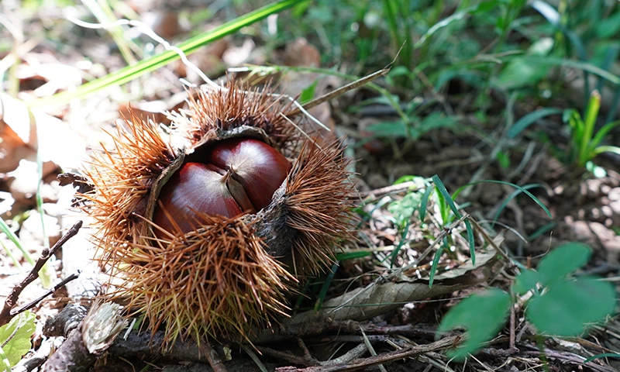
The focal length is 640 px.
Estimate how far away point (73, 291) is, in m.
0.23
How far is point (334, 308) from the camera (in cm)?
23.3
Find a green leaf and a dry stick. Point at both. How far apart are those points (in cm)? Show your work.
Green leaf: at (509, 184), depth ≈ 23.8 cm
Dry stick: at (339, 91), depth ≈ 25.9 cm
Difference across the image ≈ 7.2 cm
Depth difference = 25.9 − 23.8 = 2.1 cm
Distance = √(difference across the image² + depth difference²) = √(7.2² + 2.1²) = 7.5 cm
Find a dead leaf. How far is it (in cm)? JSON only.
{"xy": [401, 292], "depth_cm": 23.6}
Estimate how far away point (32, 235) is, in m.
0.27
